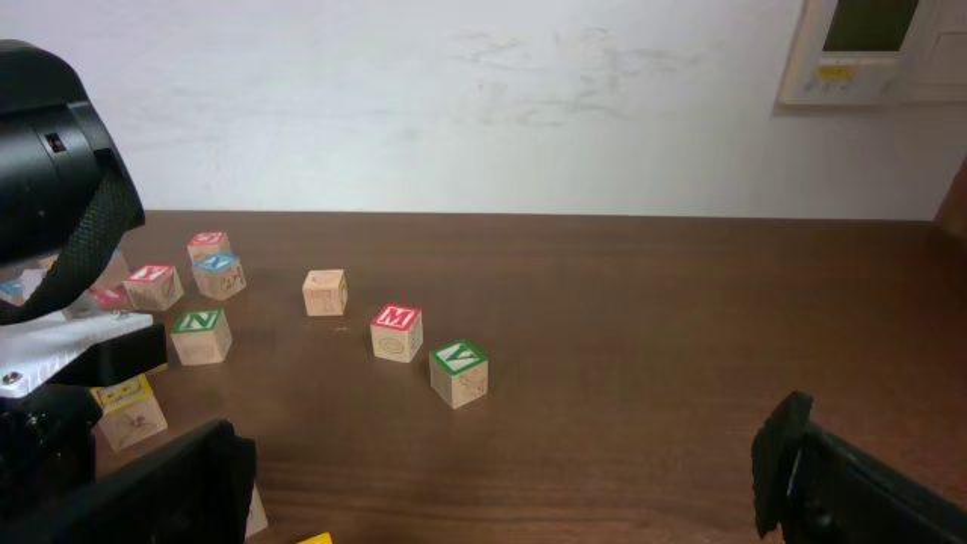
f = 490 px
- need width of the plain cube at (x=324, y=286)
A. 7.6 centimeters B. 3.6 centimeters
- B. 3.6 centimeters
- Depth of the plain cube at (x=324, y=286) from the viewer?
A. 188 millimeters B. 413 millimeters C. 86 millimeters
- B. 413 millimeters
